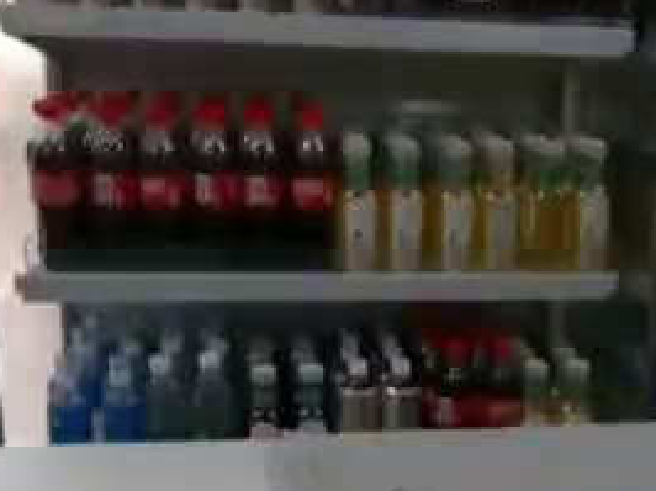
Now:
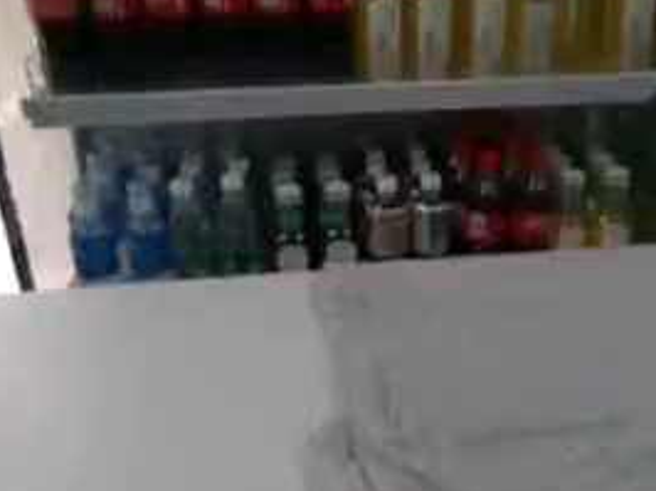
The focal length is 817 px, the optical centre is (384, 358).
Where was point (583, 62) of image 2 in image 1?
[543, 263]
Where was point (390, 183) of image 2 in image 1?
[362, 367]
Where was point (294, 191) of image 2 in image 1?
[269, 370]
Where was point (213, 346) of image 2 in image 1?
out of view
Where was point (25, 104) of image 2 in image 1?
[19, 280]
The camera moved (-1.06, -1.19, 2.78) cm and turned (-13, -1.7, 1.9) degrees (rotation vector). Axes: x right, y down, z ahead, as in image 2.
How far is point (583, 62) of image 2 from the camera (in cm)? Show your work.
In image 1: (543, 263)
Lens distortion: small
Without the rotation = (543, 263) rotated by (13, 1.7, -1.9) degrees = (571, 59)
Shift in x = 571 - 583 = -12 px
Pixels from centre = 571 - 384 = 187 px
Depth = (focal length * move right - pixels from centre * move ahead) / shift = (817 * (-1.06) - 187 * 2.78) / (-12) = (-866.02 - 519.86) / (-12) = -1385.88 / (-12) = 115.5 cm
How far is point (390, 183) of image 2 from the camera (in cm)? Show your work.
In image 1: (362, 367)
Lens distortion: small
Without the rotation = (362, 367) rotated by (13, 1.7, -1.9) degrees = (383, 179)
Shift in x = 383 - 390 = -7 px, too small to triangulate
Depth by eye ≈ 121.0 cm
